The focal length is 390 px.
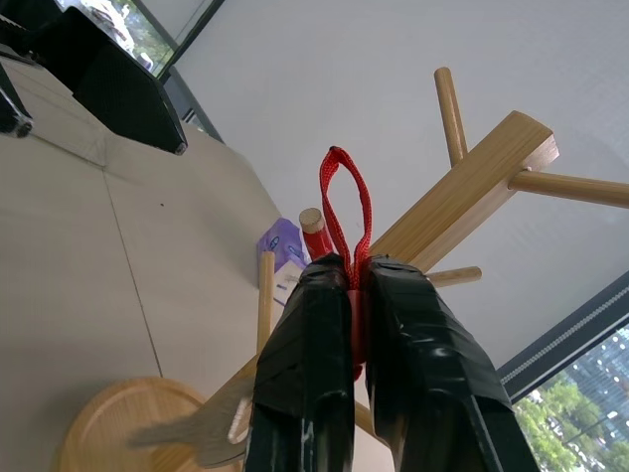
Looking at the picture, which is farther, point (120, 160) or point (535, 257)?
point (535, 257)

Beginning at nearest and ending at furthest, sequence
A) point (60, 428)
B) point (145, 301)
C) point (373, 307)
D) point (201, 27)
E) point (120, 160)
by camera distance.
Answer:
point (373, 307) → point (60, 428) → point (145, 301) → point (120, 160) → point (201, 27)

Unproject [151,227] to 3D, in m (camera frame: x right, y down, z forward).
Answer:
(-0.174, -0.010, 0.415)

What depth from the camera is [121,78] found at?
14.8cm

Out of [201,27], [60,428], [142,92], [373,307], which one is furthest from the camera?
[201,27]

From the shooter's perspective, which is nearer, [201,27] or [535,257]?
[535,257]

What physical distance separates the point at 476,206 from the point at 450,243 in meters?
0.018

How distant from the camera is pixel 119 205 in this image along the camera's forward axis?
40.0 centimetres

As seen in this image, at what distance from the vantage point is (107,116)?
15.1cm

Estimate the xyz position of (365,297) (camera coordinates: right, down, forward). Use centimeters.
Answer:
(1.1, 1.3, 8.4)

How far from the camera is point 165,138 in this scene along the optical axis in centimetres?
15.2

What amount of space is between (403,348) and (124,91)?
14.4 centimetres

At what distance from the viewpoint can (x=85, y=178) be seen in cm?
39.2

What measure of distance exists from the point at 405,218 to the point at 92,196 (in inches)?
13.31

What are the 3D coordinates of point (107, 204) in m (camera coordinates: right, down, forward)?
(-0.207, -0.032, 0.388)

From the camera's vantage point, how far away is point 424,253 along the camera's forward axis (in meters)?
0.157

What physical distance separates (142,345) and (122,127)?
20.0cm

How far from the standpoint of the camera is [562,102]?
0.655 meters

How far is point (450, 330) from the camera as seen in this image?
2.50 inches

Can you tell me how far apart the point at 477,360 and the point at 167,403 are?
0.798 ft

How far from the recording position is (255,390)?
2.42 inches

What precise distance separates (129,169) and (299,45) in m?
0.629

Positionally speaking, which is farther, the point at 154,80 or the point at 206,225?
the point at 206,225
